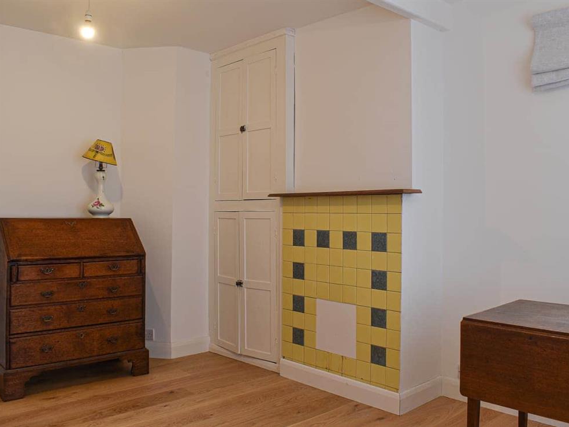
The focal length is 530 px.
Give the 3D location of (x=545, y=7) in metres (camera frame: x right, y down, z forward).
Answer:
(1.36, -1.08, 2.76)

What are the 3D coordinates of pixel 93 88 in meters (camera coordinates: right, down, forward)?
(-1.46, -0.96, 4.06)

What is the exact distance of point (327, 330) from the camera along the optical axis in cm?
326

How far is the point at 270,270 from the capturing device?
12.1ft

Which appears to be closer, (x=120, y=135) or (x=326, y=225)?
(x=326, y=225)

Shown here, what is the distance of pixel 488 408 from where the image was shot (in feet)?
9.73

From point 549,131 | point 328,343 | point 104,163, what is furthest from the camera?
point 104,163

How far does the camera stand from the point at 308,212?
134 inches

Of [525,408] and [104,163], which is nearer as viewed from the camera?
[525,408]

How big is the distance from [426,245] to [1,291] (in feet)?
8.43

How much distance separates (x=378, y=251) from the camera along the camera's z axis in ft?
9.86

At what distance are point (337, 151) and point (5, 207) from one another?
2298mm

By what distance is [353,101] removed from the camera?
323cm

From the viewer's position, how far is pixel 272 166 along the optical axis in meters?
3.68

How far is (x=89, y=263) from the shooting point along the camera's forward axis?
3.38 meters

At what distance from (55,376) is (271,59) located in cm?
260

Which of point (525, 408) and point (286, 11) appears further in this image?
point (286, 11)

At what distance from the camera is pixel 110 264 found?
3473 millimetres

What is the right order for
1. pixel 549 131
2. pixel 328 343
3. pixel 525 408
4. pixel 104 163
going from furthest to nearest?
pixel 104 163 > pixel 328 343 > pixel 549 131 > pixel 525 408

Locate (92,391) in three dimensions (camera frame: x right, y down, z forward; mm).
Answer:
(-1182, 1094, 3262)

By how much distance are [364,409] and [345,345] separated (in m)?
0.38

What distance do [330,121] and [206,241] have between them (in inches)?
58.3

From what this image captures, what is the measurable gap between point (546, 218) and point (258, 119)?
1988 millimetres
